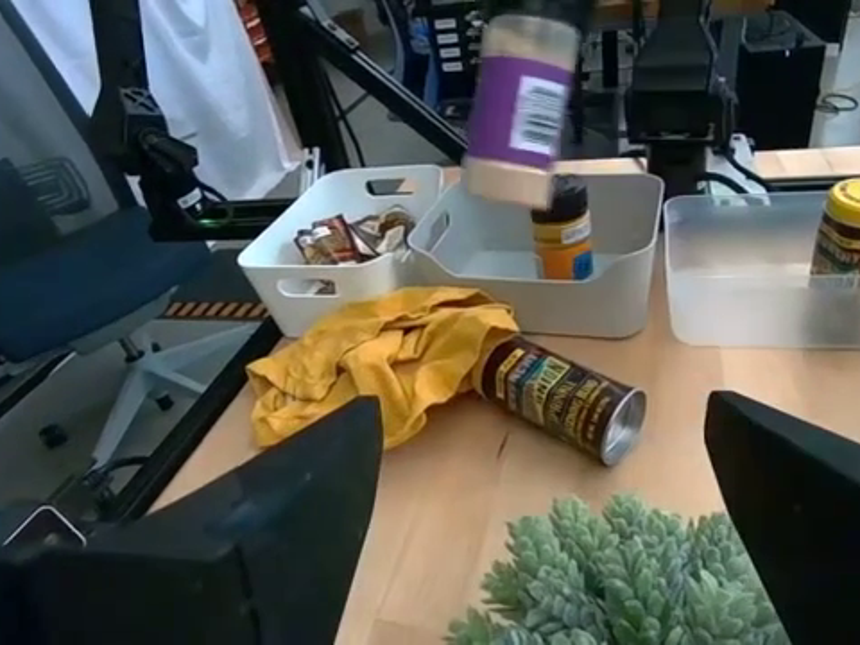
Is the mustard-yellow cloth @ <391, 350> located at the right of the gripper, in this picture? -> no
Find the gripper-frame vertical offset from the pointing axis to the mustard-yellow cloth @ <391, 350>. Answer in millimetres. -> Move 106 mm down.
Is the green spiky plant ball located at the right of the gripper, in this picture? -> yes
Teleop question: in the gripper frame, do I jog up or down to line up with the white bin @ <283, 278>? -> Move the gripper down.
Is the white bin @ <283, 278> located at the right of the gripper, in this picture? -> no
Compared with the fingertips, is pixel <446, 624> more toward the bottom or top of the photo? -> Pixel <446, 624> is nearer the bottom of the photo than the fingertips.
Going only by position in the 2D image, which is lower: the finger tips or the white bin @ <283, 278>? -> In the 2D image, the finger tips appear lower than the white bin @ <283, 278>.
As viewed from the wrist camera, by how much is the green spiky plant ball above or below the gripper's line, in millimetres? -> Estimate: 70 mm down.
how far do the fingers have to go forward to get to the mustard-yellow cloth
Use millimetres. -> The mustard-yellow cloth: 278 mm.
